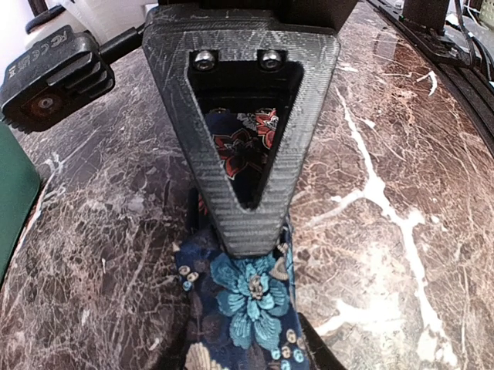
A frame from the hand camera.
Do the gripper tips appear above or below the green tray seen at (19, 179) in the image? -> below
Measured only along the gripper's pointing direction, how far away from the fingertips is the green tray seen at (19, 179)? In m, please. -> 0.062 m
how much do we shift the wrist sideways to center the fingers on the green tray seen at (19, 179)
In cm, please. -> left: 15.2 cm
